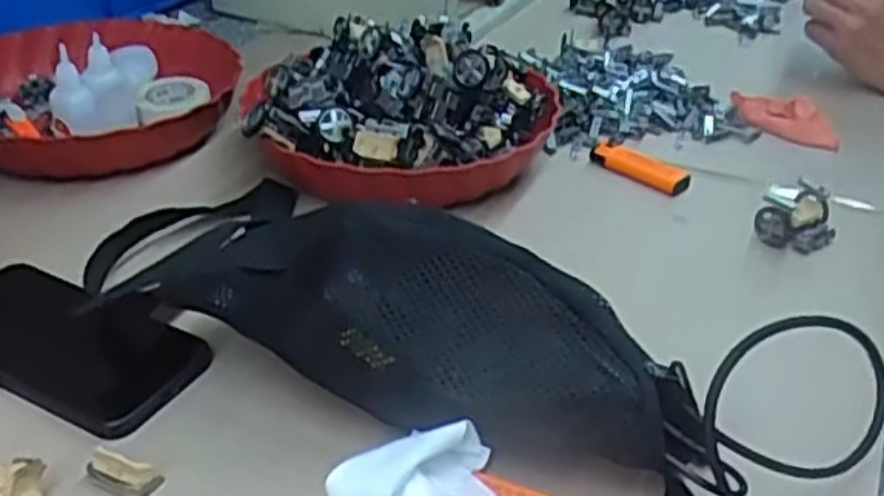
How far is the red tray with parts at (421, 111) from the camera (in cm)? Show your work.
Endpoints: (239, 99), (558, 117)
Actual size ≈ 24.9 cm
Apparent size = √((558 − 239)² + (117 − 99)²) = 320 px
Focal length ≈ 900 px
Depth = focal length × actual size / apparent size = 900 × 24.9 / 320 = 70.0 cm
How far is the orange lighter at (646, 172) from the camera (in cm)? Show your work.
Endpoints: (592, 149), (688, 187)
Actual size ≈ 8.2 cm
Apparent size = √((688 − 592)² + (187 − 149)²) = 103 px
Depth = focal length × actual size / apparent size = 900 × 8.2 / 103 = 71.7 cm
